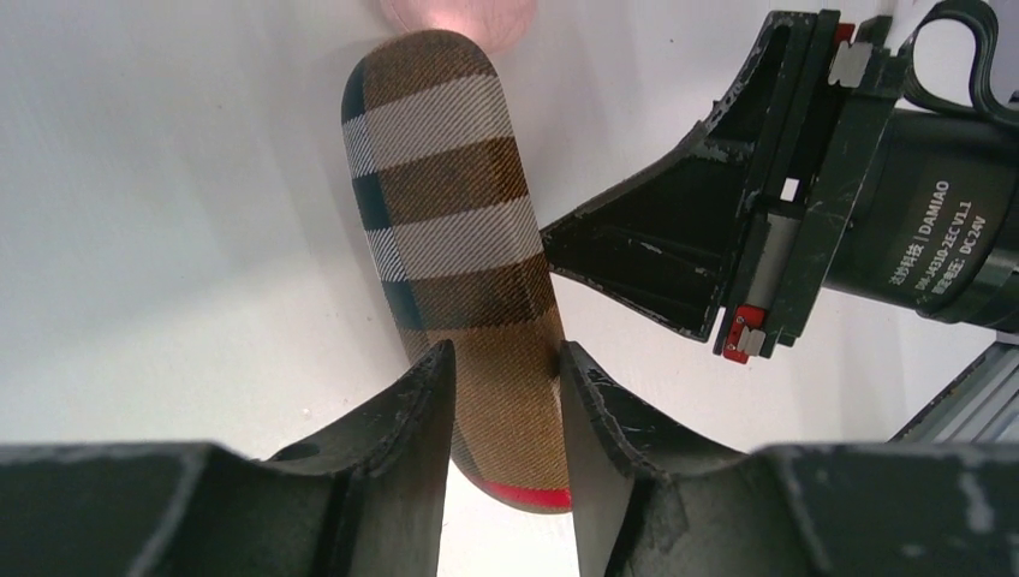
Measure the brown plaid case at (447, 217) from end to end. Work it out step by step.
Real size: about 14.2 cm
Opposite edges: (401, 37), (523, 508)
Size in the image = sqrt((523 - 401)^2 + (508 - 37)^2) = 487 px
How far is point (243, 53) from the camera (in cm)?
17.1
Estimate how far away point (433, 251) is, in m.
0.14
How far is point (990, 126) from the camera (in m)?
0.14
